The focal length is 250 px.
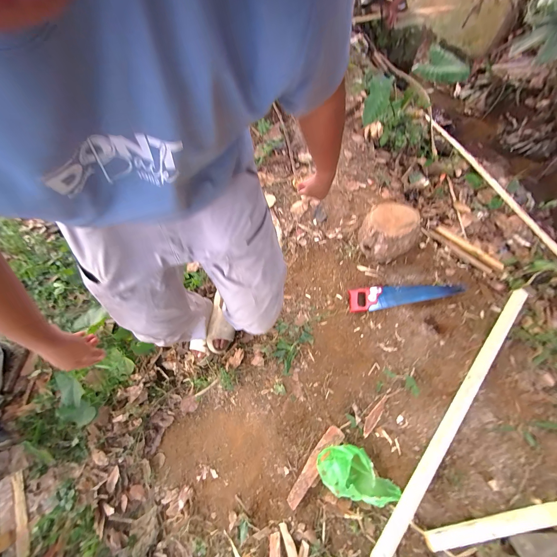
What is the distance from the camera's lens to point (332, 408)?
915 millimetres

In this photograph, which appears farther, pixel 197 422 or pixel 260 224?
pixel 197 422

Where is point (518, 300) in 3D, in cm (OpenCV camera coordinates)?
(85.9, 7.9, 88.8)

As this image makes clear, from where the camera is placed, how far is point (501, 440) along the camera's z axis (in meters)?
0.728

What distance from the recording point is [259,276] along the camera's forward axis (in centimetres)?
56.9

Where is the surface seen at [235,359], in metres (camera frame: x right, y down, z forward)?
(-0.177, 0.332, 1.018)

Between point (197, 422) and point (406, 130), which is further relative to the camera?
point (406, 130)

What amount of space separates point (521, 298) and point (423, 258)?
342mm

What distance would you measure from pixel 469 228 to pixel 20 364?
7.805 ft

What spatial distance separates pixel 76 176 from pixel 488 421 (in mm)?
1117

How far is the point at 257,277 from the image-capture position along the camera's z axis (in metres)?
0.569

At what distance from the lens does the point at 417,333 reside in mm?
879

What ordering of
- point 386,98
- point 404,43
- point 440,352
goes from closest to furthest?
1. point 440,352
2. point 386,98
3. point 404,43

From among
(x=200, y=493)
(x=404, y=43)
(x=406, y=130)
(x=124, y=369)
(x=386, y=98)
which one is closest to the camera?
(x=200, y=493)

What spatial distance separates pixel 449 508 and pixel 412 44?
2.722m

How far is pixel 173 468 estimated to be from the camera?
1004mm

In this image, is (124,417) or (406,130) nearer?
(124,417)

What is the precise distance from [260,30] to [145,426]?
1.293 m

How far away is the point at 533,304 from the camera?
3.691 feet

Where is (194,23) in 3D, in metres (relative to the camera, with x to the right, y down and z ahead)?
(-0.059, -0.178, 0.173)

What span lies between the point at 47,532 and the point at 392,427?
1311 mm

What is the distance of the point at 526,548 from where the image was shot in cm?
57.6

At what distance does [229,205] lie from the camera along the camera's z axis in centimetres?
50.4
